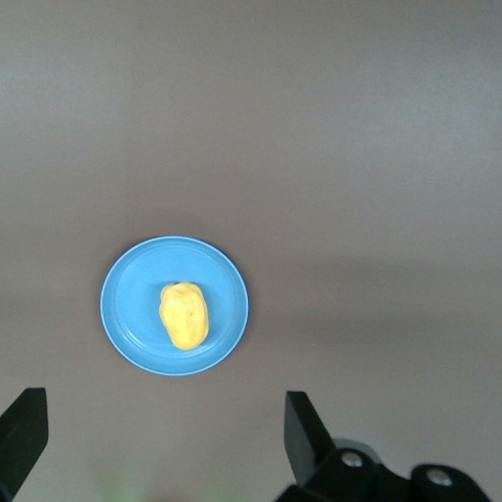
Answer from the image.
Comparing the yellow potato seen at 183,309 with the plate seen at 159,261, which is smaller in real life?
The yellow potato
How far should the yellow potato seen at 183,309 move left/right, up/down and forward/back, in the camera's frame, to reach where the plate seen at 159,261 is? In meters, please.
0.033 metres to the left / 0.058 metres up / 0.035 metres forward
